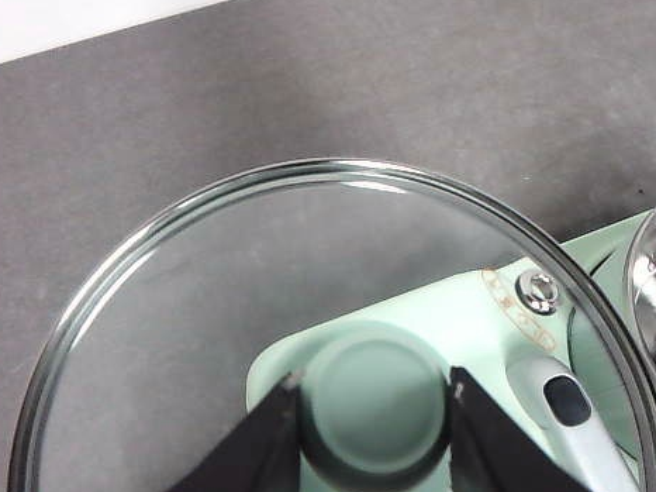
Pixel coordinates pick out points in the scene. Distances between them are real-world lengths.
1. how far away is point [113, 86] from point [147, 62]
About 1.3 in apart.
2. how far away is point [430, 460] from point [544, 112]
About 17.6 in apart.
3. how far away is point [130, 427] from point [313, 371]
About 13.2 in apart.
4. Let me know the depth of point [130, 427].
16.3 in.
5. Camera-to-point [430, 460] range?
The depth is 4.3 in.
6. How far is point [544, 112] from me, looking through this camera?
Point [544, 112] sits about 19.8 in away.
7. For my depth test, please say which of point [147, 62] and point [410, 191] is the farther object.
It would be point [147, 62].
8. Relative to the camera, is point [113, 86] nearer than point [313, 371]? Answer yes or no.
no
